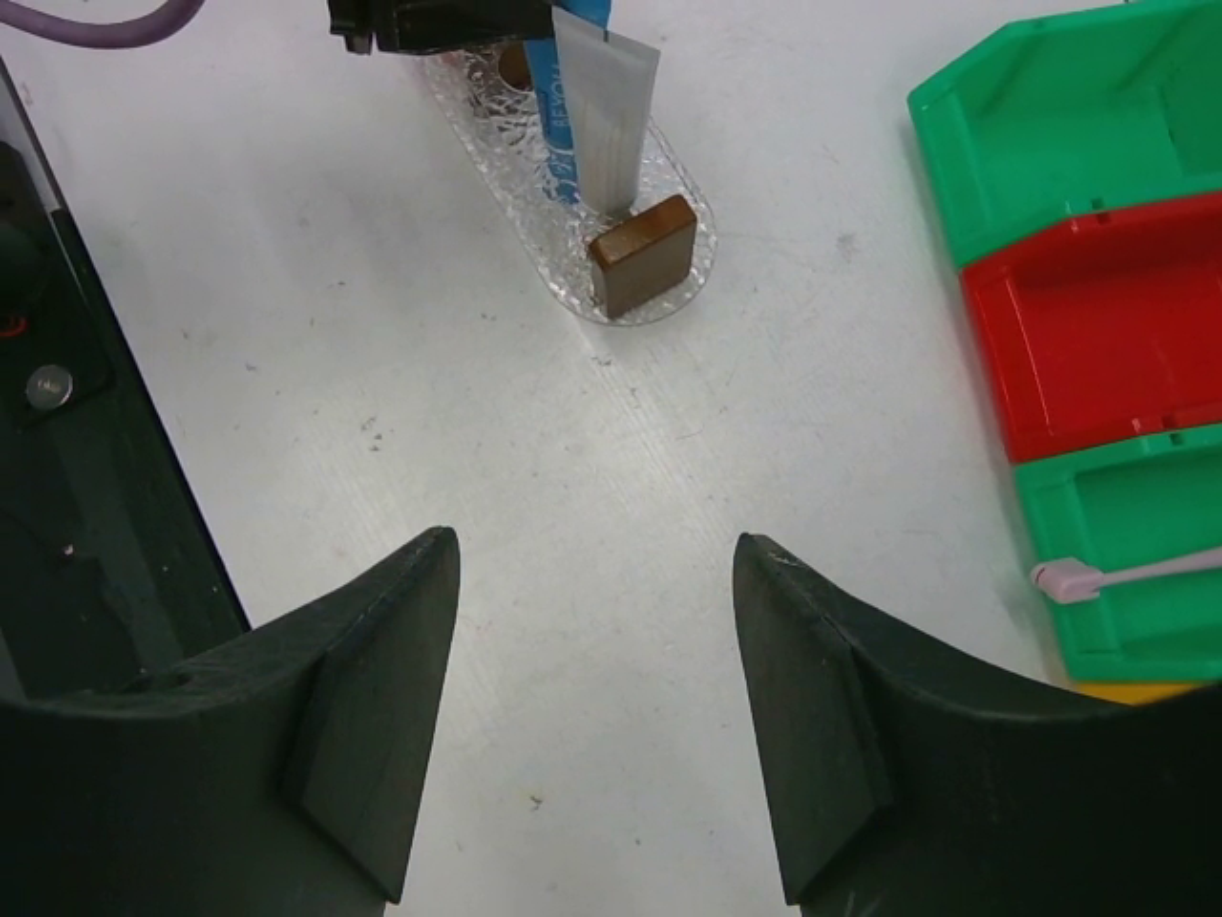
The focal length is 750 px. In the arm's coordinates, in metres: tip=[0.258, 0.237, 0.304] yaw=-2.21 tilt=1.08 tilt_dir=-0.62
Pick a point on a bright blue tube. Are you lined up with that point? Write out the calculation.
Bright blue tube: at (541, 52)
Where the gripper would land, going straight down: (616, 595)
Offset right in the picture ≈ -0.034 m
Offset up in the picture ≈ 0.257 m
Picture right, in the arm's axes = (cos(yaw), sin(yaw)) = (cos(-2.21), sin(-2.21)) = (-0.597, -0.803)
Picture up, in the arm's axes = (-sin(yaw), cos(yaw)) = (0.803, -0.597)
Move = offset right · picture right + offset up · picture up = -0.034 · (-0.597, -0.803) + 0.257 · (0.803, -0.597) = (0.227, -0.126) m
Goal = tip + move = (0.258, 0.237) + (0.227, -0.126) = (0.485, 0.111) m
Length of the move = √(0.227² + (-0.126)²) = 0.260 m
Lined up (within 0.02 m)? 0.260 ≥ 0.02, so no
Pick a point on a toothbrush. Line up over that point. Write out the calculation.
Toothbrush: at (1066, 581)
Where the gripper would land, going straight down: (616, 595)
Offset right in the picture ≈ 0.231 m
Offset up in the picture ≈ 0.005 m
Picture right, in the arm's axes = (cos(yaw), sin(yaw)) = (cos(-2.21), sin(-2.21)) = (-0.597, -0.803)
Picture up, in the arm's axes = (-sin(yaw), cos(yaw)) = (0.803, -0.597)
Move = offset right · picture right + offset up · picture up = 0.231 · (-0.597, -0.803) + 0.005 · (0.803, -0.597) = (-0.134, -0.188) m
Goal = tip + move = (0.258, 0.237) + (-0.134, -0.188) = (0.124, 0.049) m
Length of the move = √((-0.134)² + (-0.188)²) = 0.231 m
Already lined up (within 0.02 m)? 0.231 ≥ 0.02, so no
